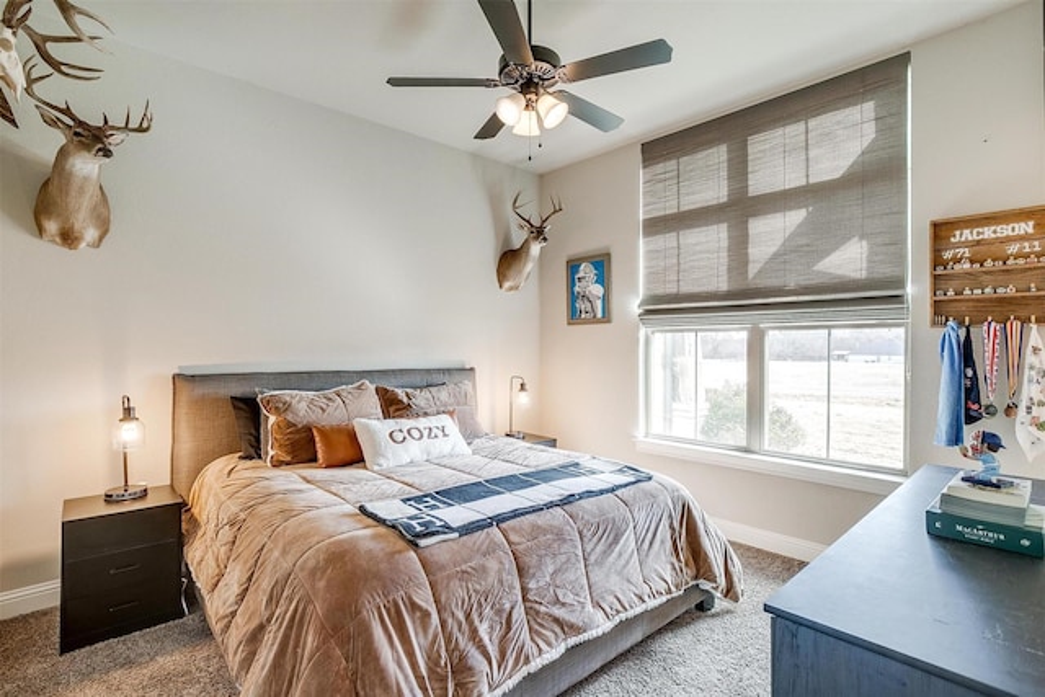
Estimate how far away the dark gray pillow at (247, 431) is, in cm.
295.3
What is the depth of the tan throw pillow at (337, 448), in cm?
278.1
